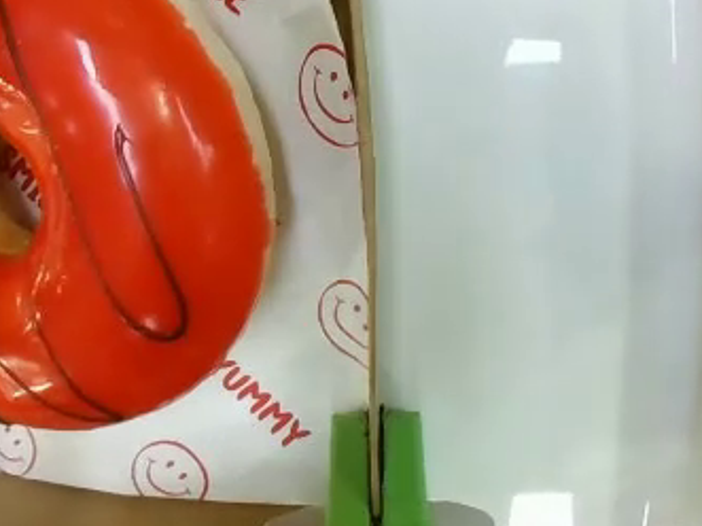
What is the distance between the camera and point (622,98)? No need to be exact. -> about 5 inches
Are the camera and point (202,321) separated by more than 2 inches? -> yes
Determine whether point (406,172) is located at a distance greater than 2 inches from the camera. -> yes
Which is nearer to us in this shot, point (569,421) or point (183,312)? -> point (183,312)
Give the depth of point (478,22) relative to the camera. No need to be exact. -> about 5 inches
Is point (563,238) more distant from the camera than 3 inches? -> yes
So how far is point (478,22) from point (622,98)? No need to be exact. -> about 1 inch
